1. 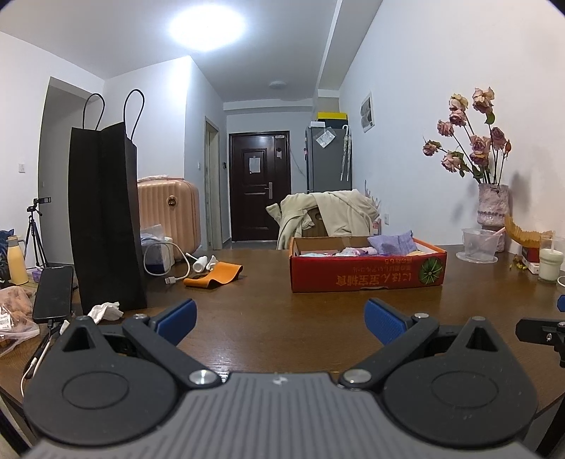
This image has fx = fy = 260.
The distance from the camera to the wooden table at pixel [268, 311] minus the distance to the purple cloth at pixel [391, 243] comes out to -218 mm.
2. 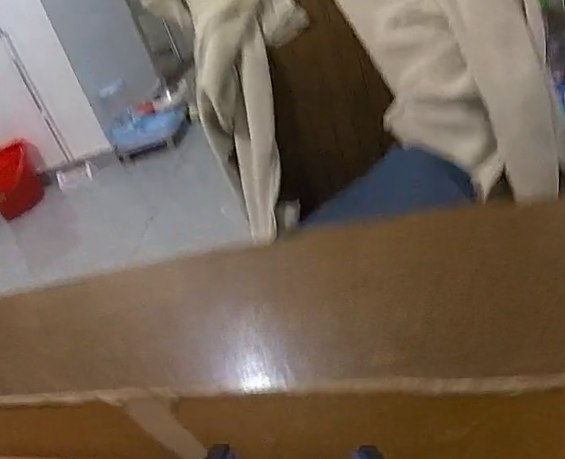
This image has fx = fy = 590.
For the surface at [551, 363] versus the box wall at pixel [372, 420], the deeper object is the surface at [551, 363].
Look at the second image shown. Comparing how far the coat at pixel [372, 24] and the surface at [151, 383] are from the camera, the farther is the coat at pixel [372, 24].
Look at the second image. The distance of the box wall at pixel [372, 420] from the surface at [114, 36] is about 3049 mm.
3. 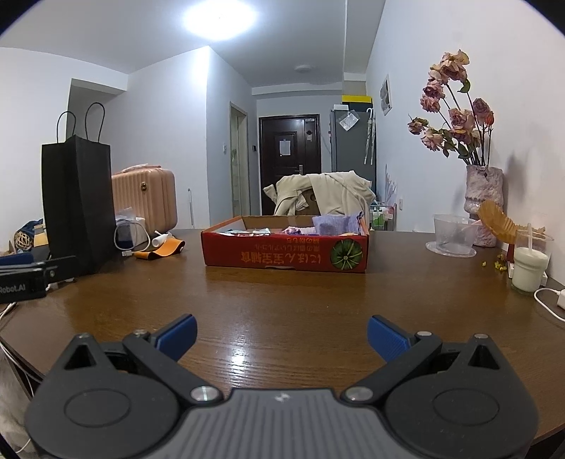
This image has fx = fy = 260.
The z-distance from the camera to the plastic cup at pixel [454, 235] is 550 mm.
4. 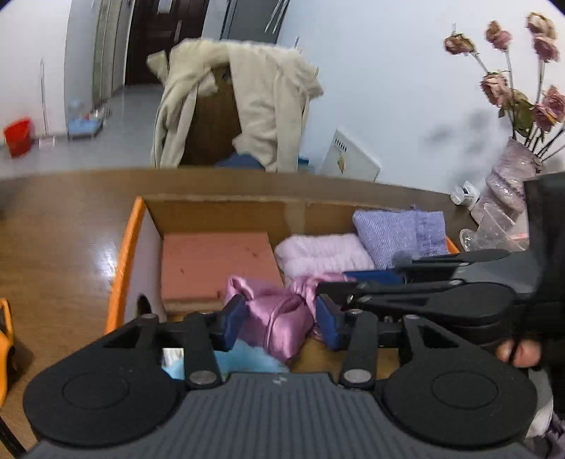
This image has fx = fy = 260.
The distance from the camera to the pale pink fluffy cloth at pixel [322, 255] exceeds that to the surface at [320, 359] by 42 mm.
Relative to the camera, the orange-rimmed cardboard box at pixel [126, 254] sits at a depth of 150 mm.
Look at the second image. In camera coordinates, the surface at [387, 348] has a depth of 289 mm.
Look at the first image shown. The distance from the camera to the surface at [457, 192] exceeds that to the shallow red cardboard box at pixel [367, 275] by 574 mm.
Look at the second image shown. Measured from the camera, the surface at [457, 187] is 742 mm away.
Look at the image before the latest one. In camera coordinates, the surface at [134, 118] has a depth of 2785 mm.
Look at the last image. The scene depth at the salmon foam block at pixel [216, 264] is 213 mm.
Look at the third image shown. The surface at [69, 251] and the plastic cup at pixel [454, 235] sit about 919 mm from each other.
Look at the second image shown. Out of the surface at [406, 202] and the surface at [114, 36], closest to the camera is the surface at [406, 202].
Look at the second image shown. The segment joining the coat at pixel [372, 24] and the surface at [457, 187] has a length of 251 mm.
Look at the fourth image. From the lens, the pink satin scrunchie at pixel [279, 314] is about 170 mm away.
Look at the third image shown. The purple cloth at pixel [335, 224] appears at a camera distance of 618 mm.
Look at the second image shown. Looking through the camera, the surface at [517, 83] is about 726 mm away.
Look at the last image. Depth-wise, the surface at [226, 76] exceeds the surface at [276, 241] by 467 mm.
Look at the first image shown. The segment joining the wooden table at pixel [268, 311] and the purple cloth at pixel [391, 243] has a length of 389 mm.
